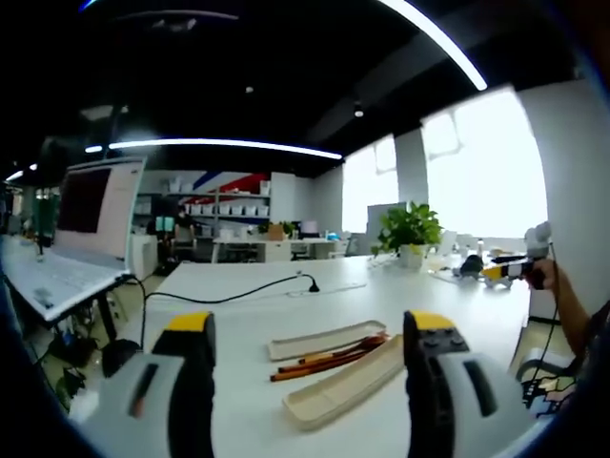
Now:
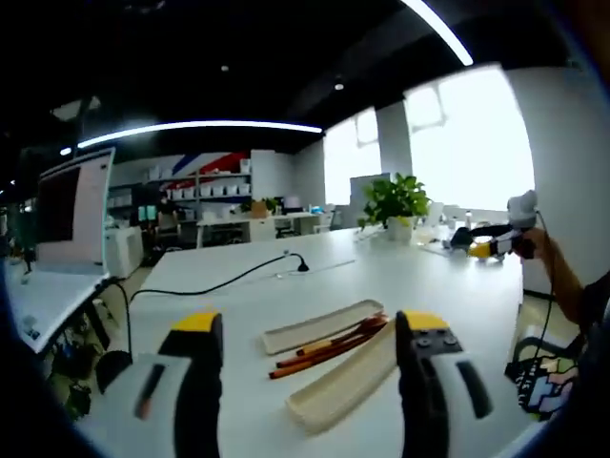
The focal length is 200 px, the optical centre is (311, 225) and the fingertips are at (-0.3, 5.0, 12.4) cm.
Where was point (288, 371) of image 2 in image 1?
[288, 376]
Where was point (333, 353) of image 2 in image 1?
[332, 364]
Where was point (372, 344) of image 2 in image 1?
[371, 357]
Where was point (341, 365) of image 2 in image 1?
[339, 374]
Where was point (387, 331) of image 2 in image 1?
[388, 346]
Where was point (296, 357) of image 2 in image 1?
[298, 364]
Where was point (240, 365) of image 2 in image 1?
[243, 367]
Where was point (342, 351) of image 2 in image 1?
[342, 363]
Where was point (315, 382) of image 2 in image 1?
[313, 386]
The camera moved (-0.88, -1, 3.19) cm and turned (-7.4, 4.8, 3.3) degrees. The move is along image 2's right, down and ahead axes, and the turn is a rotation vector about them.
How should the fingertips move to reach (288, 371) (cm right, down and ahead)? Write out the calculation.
In image 1: (288, 376)
Lens distortion: too large to triangulate
Estimated depth ≈ 21.0 cm
Right of the camera ≈ -3.0 cm
Down from the camera ≈ 19.1 cm
Offset = (right, down, depth) − fingertips = (-3.0, 19.1, 21.0) − (-0.3, 5.0, 12.4) = (-2.7, 14.1, 8.6) cm
Would the fingertips close on that exact spot? no
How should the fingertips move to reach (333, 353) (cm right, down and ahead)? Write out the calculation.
In image 1: (332, 364)
Lens distortion: too large to triangulate
Estimated depth ≈ 24.7 cm
Right of the camera ≈ 3.2 cm
Down from the camera ≈ 18.7 cm
Offset = (right, down, depth) − fingertips = (3.2, 18.7, 24.7) − (-0.3, 5.0, 12.4) = (3.5, 13.7, 12.3) cm
Would the fingertips close on that exact spot? no
